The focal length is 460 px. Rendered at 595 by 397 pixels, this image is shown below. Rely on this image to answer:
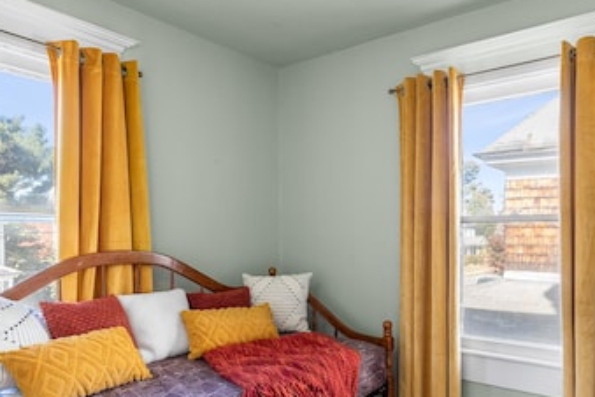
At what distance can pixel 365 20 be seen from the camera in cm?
279

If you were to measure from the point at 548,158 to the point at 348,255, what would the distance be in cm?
144

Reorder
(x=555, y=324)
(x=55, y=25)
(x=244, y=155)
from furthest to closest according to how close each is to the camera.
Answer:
(x=244, y=155)
(x=55, y=25)
(x=555, y=324)

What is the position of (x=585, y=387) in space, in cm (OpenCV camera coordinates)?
(136, 90, 189)

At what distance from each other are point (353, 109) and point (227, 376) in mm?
1897

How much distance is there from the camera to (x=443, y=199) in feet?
8.21

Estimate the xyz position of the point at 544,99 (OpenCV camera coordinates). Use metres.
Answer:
(1.36, -0.54, 2.33)

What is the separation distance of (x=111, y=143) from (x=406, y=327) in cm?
192

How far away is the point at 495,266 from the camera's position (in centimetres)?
244

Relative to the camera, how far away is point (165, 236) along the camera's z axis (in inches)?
118

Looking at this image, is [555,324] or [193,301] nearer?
[555,324]

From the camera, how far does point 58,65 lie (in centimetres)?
260

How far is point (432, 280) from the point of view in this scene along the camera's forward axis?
2.49 metres

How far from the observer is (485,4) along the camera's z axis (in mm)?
2490

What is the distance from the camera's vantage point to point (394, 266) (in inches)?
113

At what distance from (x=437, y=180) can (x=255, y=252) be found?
152 centimetres

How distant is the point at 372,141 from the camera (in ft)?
9.92

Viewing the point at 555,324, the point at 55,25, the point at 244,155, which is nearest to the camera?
the point at 555,324

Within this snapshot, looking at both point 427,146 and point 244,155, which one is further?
point 244,155

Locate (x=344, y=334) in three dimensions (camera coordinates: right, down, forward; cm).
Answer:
(33, 91, 294)

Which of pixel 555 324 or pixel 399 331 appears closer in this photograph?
pixel 555 324

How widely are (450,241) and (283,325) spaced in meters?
1.18

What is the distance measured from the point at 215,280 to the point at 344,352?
1149mm
